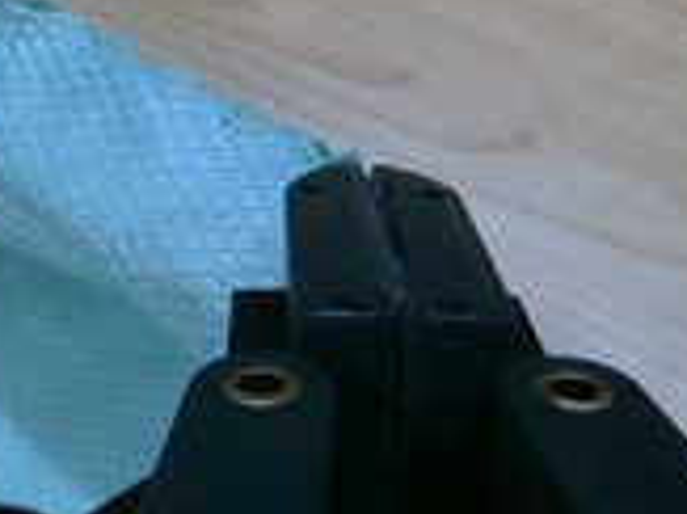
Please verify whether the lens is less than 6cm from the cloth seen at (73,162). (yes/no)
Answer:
No.
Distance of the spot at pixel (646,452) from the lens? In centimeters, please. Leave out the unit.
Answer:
6.7
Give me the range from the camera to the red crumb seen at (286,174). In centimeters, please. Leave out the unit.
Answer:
Not in frame.
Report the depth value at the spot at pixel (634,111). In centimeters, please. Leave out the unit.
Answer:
20.3
